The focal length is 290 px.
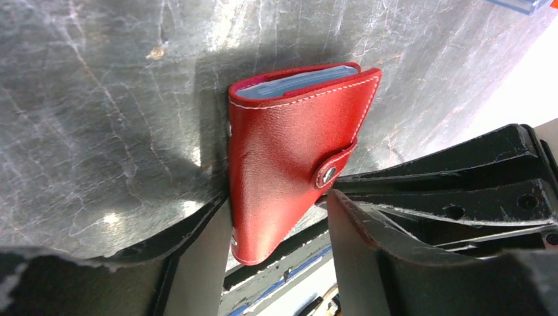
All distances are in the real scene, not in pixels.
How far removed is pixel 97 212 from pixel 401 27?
176 millimetres

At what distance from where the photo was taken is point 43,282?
0.032 metres

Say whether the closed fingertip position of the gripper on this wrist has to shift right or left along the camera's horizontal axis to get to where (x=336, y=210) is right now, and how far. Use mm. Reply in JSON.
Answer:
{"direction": "right", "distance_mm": 22}

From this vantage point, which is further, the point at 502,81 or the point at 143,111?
the point at 502,81

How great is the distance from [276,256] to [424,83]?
211mm

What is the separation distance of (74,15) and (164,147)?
0.048 metres

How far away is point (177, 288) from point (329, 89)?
87 mm

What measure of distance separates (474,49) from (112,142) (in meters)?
0.339

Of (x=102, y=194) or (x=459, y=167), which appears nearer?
(x=102, y=194)

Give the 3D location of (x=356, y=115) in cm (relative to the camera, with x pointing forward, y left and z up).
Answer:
(13.7, -3.5, 2.1)

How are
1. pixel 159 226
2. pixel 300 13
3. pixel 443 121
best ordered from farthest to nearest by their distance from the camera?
pixel 443 121 → pixel 159 226 → pixel 300 13

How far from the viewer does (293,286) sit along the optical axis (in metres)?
0.384

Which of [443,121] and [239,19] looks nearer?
[239,19]

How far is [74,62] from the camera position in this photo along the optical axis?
0.225 ft

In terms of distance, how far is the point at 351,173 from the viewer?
26.8 cm

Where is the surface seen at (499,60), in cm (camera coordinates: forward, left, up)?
(41.9, -32.0, 14.6)

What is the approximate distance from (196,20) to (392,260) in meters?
0.082

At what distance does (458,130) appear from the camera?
0.572 meters

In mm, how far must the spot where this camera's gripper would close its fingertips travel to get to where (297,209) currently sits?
16

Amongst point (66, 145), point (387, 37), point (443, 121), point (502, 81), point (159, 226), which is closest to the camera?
point (66, 145)

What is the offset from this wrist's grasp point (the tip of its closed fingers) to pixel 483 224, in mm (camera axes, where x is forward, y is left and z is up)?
(6, -112, -17)

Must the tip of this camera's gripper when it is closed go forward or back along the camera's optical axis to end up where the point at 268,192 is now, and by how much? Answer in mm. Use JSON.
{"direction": "back", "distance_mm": 18}

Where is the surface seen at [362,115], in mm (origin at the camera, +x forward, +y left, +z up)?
(141, -39, 22)

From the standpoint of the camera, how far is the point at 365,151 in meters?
0.257

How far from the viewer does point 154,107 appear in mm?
91

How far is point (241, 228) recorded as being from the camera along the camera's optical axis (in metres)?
0.142

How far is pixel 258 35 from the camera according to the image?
3.95 inches
